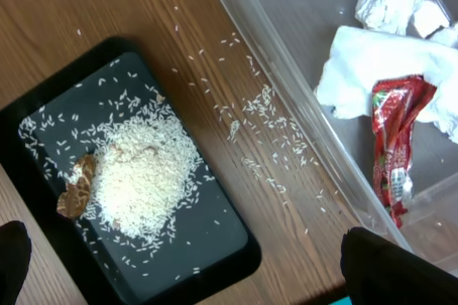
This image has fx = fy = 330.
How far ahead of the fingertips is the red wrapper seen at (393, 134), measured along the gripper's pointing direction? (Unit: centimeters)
19.2 cm
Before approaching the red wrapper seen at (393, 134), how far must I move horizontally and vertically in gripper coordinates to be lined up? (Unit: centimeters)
right: 18.8 cm; down: 6.6 cm
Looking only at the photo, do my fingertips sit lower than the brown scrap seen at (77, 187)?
yes
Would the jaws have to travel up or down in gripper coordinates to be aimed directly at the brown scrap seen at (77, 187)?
down
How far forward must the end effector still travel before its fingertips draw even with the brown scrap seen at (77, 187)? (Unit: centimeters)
21.3 cm
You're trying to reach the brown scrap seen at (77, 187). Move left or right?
left
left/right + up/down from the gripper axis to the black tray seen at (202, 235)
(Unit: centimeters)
right: 1.6 cm; down: 19.5 cm
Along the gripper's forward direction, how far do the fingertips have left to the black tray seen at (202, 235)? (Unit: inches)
7.9 in
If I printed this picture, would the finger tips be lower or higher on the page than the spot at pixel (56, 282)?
higher
